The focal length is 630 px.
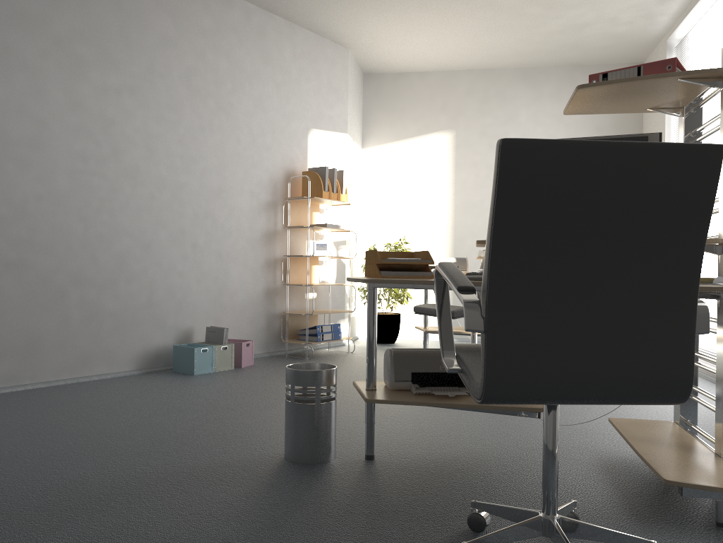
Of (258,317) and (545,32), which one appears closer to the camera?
(258,317)

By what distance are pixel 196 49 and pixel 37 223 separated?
185cm

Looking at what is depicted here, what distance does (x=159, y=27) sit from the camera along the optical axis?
4.57 metres

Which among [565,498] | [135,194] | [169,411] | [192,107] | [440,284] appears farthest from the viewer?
[192,107]

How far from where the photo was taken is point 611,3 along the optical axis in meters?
5.17

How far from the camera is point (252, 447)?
8.76ft

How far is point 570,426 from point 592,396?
182 centimetres

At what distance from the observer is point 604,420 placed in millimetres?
3264

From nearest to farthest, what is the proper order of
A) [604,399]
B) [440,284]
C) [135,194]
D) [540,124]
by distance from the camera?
1. [604,399]
2. [440,284]
3. [135,194]
4. [540,124]

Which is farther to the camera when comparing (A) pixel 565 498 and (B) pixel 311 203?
(B) pixel 311 203

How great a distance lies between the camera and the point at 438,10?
5.37 meters

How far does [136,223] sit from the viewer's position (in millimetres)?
4444

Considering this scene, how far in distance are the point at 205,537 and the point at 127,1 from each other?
153 inches

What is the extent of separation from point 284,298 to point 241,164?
126cm

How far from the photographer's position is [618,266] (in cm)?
140

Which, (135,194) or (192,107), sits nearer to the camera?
(135,194)

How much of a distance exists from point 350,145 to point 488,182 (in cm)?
159

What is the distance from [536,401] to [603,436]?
68.1 inches

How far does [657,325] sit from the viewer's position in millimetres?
1422

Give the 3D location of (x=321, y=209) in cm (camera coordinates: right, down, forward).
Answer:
(-38, -59, 603)

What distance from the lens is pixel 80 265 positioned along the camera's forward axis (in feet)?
13.5

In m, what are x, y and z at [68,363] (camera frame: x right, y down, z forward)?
(-1.90, 0.60, 4.07)

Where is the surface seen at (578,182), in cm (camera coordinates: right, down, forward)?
(46, -19, 134)
